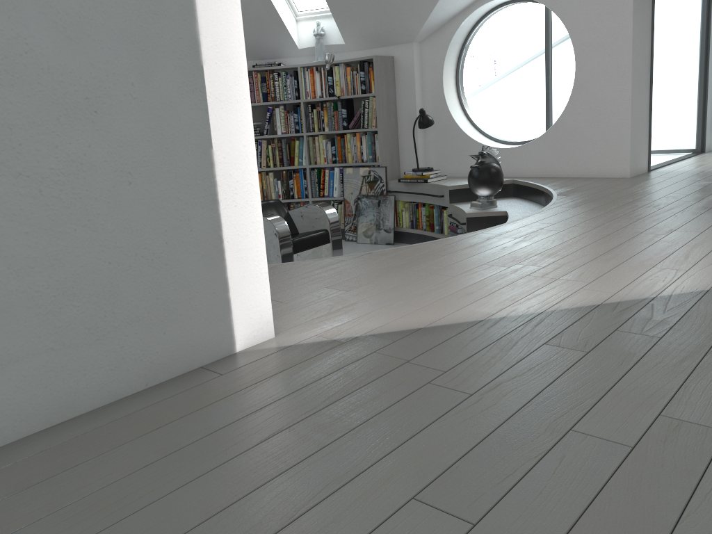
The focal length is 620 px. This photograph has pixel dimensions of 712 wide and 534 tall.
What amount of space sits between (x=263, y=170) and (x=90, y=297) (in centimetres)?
585

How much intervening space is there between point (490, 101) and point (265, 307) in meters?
25.5

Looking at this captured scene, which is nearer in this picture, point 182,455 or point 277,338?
point 182,455

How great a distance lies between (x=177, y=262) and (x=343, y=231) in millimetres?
5612

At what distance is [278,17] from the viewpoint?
6743mm

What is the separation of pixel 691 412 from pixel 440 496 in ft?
2.09

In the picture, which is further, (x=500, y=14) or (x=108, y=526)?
(x=500, y=14)

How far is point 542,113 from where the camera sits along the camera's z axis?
25087 mm

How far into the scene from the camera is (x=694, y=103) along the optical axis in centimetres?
2643

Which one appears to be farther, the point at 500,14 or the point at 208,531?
the point at 500,14

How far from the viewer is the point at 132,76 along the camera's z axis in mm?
1599

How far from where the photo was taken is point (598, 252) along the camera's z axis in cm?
289

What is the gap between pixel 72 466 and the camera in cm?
132

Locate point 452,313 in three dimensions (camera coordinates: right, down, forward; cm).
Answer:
(34, 23, 215)

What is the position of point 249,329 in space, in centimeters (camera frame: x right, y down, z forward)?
(-34, 26, 196)

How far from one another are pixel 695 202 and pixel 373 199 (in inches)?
140

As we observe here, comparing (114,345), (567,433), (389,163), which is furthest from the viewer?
(389,163)

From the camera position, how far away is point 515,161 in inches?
249

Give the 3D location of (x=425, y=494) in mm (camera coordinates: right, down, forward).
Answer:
(129, 453, 1135)

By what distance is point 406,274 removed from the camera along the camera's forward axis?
2738 mm

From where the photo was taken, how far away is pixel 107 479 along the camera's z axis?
1.26m

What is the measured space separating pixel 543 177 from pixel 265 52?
353cm

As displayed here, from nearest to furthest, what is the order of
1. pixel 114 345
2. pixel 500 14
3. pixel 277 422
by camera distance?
pixel 277 422 → pixel 114 345 → pixel 500 14
